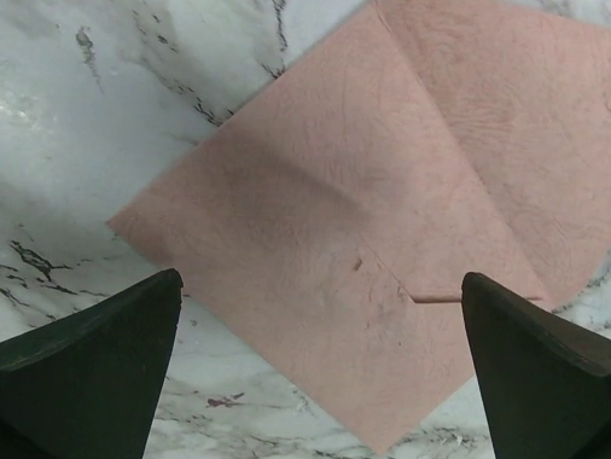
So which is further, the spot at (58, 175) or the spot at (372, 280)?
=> The spot at (372, 280).
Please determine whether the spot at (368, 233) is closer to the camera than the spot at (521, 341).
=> No.
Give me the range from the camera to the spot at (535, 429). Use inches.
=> 3.6 inches.
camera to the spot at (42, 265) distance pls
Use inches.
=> 6.2 inches.
